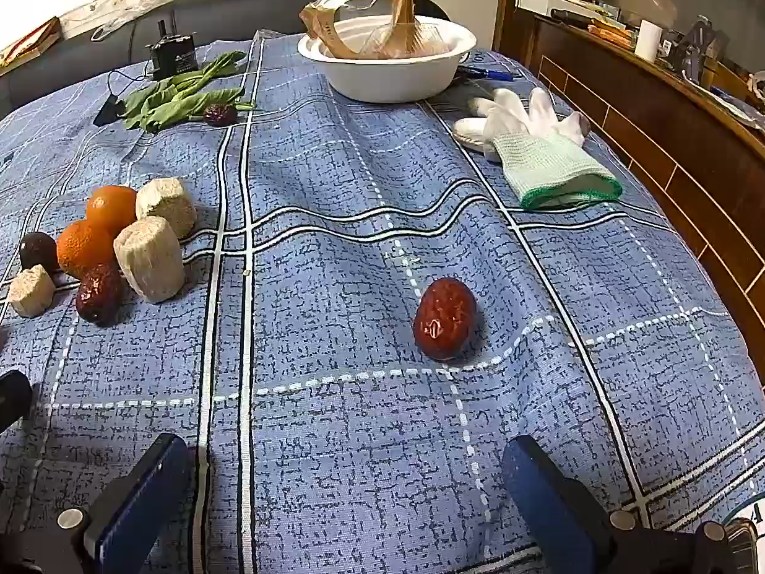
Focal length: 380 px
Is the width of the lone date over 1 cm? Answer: Yep.
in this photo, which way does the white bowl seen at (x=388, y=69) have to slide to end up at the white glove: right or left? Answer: Right.
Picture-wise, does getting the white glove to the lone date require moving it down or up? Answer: Down.
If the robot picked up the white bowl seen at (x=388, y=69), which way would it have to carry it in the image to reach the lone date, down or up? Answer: Down.
